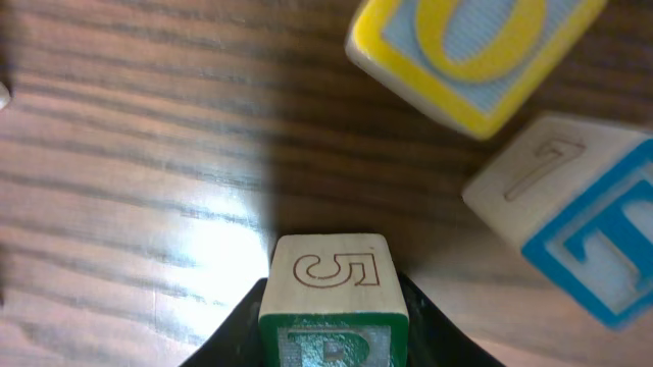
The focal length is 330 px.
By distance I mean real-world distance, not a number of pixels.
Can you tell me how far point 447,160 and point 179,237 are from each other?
80mm

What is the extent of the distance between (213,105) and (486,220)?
2.88 inches

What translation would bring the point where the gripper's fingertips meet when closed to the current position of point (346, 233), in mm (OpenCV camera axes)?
(7, -20, 1)

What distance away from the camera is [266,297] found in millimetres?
75

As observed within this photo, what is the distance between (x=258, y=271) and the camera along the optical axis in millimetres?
100

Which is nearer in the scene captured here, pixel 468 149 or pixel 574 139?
pixel 574 139

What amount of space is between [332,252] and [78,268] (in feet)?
0.263

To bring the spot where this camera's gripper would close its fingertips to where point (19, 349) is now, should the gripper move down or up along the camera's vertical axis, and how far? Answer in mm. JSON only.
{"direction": "down", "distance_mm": 22}

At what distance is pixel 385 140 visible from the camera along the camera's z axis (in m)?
0.087

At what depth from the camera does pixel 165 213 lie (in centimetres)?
9.5

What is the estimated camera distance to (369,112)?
0.085 metres

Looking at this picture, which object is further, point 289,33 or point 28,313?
point 28,313

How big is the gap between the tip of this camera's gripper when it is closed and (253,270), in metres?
0.023

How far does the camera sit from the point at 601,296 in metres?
0.065

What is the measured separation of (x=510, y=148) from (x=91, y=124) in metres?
0.110

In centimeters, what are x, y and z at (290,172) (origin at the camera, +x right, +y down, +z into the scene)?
(-0.9, -0.2, 9.1)

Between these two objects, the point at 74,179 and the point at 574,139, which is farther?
the point at 74,179

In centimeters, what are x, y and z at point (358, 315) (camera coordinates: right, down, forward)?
(0.8, 2.9, 7.1)

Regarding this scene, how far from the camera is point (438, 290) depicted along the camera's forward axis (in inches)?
3.97

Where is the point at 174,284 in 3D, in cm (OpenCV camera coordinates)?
(-4.6, 3.2, 10.3)

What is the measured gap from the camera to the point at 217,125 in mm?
87

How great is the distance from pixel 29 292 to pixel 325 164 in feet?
0.342

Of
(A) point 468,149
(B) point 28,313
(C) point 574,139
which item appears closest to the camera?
(C) point 574,139

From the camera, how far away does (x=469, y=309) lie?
103 mm

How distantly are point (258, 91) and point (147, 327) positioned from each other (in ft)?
0.281

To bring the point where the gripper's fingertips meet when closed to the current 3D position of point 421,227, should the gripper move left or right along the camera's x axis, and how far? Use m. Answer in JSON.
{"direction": "right", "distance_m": 0.028}

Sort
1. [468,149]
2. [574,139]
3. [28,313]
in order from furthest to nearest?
1. [28,313]
2. [468,149]
3. [574,139]
